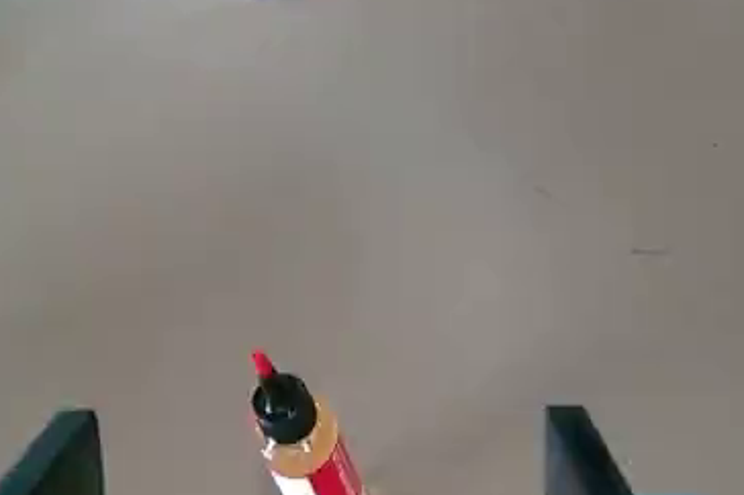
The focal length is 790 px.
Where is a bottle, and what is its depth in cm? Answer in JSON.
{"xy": [305, 451], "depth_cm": 30.5}
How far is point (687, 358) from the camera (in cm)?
39.3
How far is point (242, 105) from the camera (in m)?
0.622
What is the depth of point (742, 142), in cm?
49.7
